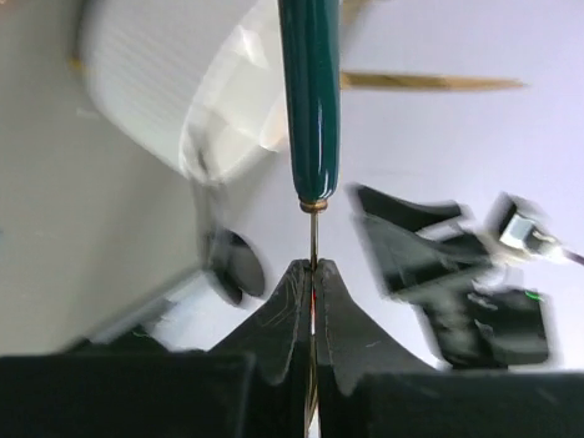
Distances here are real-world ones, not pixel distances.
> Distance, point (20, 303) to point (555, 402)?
45.3 cm
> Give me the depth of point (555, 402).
3.1 cm
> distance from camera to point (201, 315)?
103.6 cm
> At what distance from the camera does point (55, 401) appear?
3.3 cm
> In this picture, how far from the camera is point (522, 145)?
75.6 cm
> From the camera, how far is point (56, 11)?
25.6 cm
